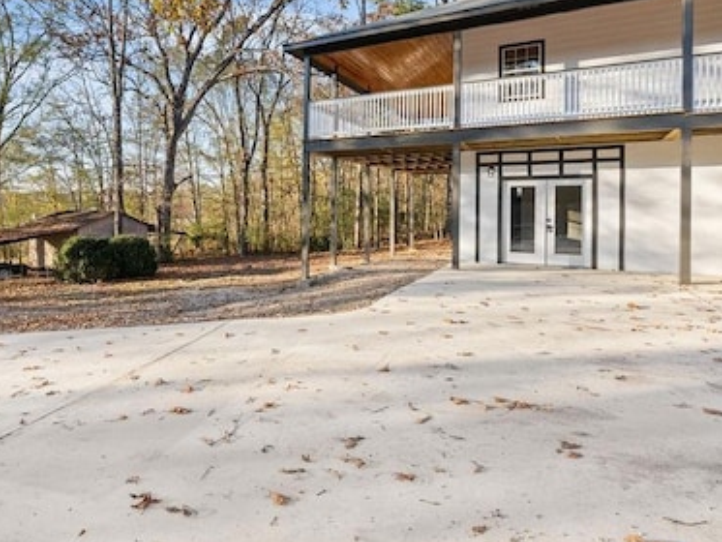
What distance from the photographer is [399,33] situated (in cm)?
1140

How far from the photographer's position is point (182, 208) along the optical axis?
30.5 m

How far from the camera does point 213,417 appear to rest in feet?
12.1

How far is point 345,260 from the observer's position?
1770cm

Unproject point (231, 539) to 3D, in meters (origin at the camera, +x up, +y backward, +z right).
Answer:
(-1.09, -2.33, -0.55)

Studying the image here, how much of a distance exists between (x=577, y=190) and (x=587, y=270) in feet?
5.64

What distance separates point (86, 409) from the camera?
3.81 metres

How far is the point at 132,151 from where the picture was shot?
26.0 m

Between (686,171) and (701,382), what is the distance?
6409mm

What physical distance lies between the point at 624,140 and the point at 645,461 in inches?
399

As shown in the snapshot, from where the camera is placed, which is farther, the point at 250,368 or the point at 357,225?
the point at 357,225

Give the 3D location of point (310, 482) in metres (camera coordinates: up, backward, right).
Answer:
(-1.04, -2.84, -0.27)

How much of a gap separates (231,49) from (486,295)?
15595 millimetres

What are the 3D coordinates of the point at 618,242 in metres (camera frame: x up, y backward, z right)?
(0.65, -12.22, 5.05)

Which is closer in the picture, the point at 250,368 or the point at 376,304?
the point at 250,368

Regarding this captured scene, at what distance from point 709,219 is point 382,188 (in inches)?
855

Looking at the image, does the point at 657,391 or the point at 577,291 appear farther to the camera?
the point at 577,291

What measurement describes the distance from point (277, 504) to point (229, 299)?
7840mm

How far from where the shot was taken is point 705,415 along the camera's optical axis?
400 centimetres

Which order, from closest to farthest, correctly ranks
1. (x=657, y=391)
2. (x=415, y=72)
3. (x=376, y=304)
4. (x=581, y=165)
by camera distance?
(x=657, y=391), (x=376, y=304), (x=581, y=165), (x=415, y=72)

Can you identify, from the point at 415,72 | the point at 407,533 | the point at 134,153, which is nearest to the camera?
the point at 407,533

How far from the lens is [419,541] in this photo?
240cm

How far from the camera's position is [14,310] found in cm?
917
